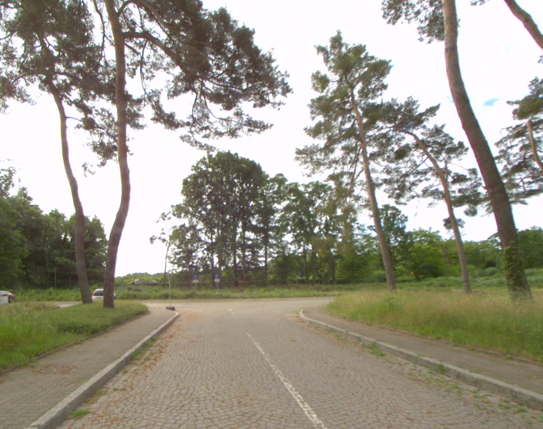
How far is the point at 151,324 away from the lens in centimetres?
1400

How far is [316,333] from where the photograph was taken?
12.5m

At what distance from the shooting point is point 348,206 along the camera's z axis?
30.7 meters

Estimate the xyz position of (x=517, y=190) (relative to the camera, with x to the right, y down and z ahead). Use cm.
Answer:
(2415, -191, 4193)

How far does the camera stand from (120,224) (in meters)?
15.7

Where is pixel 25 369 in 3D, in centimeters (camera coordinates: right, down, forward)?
(-455, 280, 556)

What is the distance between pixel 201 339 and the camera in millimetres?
10448

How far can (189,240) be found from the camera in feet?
215

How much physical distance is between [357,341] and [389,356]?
74.0 inches

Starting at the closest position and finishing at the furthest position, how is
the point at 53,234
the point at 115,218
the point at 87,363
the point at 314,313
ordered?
the point at 87,363
the point at 115,218
the point at 314,313
the point at 53,234

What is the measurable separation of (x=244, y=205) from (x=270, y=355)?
6314cm

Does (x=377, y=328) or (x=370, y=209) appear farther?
(x=370, y=209)

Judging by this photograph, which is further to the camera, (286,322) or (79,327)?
(286,322)

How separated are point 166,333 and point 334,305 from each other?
10790mm

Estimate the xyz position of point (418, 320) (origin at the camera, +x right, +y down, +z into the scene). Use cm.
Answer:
(429, 322, 1113)

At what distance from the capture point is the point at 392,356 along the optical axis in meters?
8.29

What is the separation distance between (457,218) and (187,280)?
160ft

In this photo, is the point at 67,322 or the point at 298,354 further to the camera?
the point at 67,322

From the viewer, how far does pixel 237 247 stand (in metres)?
70.3

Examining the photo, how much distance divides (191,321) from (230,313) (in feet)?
15.1

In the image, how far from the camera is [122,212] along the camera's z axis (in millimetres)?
15691

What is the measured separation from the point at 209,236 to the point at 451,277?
170 feet

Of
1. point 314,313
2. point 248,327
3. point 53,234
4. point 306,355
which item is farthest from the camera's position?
point 53,234
